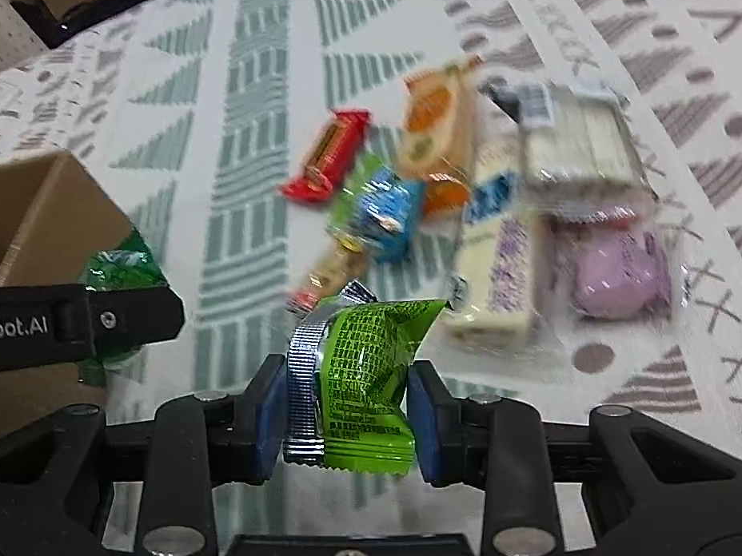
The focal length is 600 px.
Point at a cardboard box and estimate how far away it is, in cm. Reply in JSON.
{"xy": [29, 221], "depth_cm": 26.5}
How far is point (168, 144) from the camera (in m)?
0.452
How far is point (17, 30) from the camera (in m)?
0.912
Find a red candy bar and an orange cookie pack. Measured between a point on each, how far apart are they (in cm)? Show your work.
Red candy bar: at (326, 164), depth ≈ 34.9 cm
Orange cookie pack: at (437, 145), depth ≈ 30.7 cm
Gap across the image ≈ 6.0 cm
Depth gap = 34.9 − 30.7 = 4.2 cm
Total distance = √(gap across the image² + depth gap²) = √(6.0² + 4.2²) = 7.3 cm
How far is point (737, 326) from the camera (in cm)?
21.5
